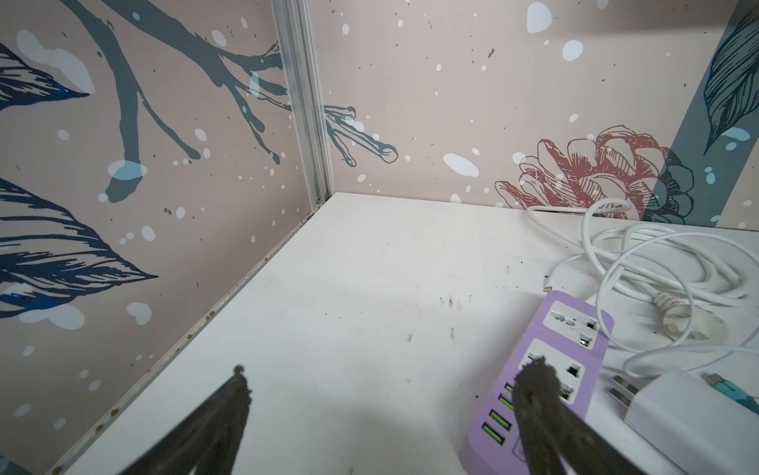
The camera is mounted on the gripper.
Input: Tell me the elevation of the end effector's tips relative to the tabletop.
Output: approx. 11.8 centimeters
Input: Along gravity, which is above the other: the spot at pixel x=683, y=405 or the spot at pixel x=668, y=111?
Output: the spot at pixel x=668, y=111
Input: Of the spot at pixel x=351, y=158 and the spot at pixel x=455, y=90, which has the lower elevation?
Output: the spot at pixel x=351, y=158
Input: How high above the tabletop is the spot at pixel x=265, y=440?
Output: approx. 0.0 centimeters
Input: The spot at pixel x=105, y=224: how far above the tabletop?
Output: approx. 10.1 centimeters
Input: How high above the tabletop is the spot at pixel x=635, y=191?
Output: approx. 2.3 centimeters
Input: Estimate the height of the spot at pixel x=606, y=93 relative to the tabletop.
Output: approx. 14.9 centimeters
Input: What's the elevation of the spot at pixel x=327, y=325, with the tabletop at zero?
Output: approx. 0.0 centimeters
